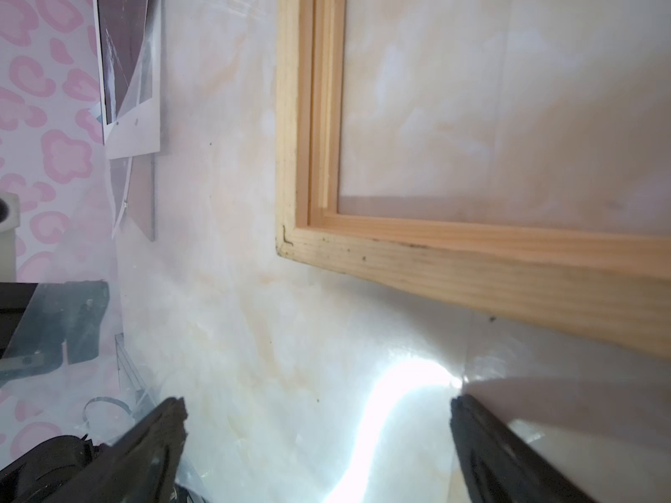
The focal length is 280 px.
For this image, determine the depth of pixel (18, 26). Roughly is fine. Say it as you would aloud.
Forty-four centimetres.

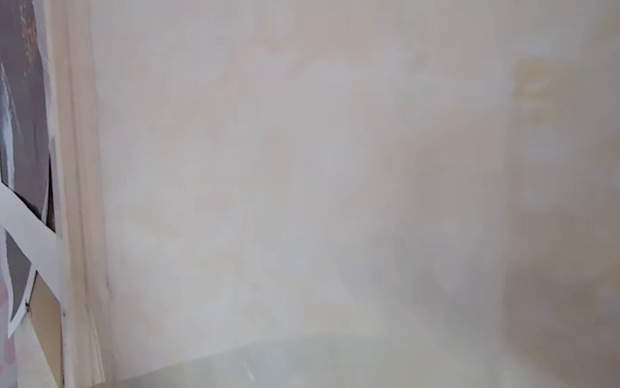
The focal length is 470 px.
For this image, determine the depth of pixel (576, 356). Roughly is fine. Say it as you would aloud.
Nine centimetres.

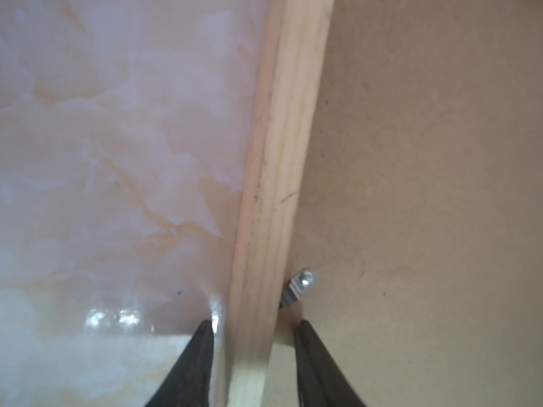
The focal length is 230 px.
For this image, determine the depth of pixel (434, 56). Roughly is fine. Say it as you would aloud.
Nine centimetres.

